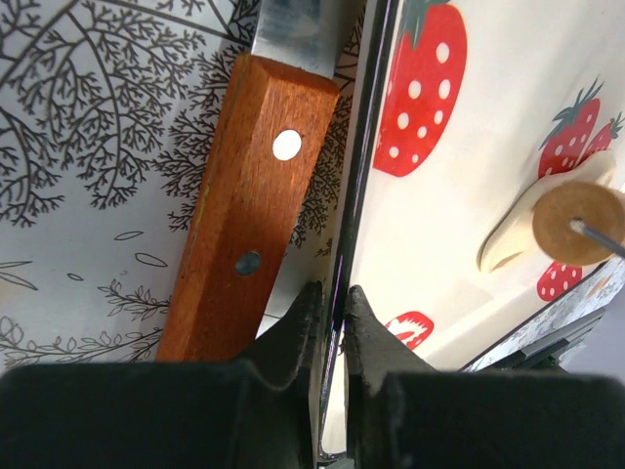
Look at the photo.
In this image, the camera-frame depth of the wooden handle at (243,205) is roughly 3.7 inches.
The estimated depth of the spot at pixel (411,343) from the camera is 9.0 inches.
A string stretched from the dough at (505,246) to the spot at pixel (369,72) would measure 6.4 inches.
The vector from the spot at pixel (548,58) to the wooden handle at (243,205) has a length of 5.2 inches.
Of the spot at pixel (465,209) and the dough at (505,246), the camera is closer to the spot at pixel (465,209).
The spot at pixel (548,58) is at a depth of 6.0 inches.
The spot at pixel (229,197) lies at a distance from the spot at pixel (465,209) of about 4.8 inches.
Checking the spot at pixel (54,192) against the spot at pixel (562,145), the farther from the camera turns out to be the spot at pixel (562,145).
